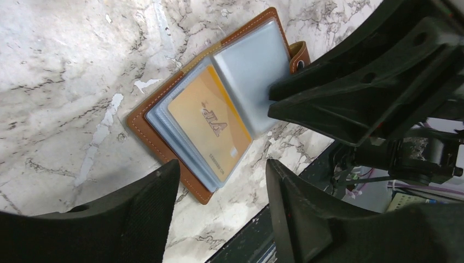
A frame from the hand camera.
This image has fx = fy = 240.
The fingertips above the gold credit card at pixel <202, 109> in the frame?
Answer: No
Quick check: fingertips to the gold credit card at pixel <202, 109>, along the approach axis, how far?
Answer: 5.4 centimetres
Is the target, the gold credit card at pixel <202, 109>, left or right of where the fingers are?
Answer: Left
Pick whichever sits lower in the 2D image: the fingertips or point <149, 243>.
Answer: Point <149, 243>
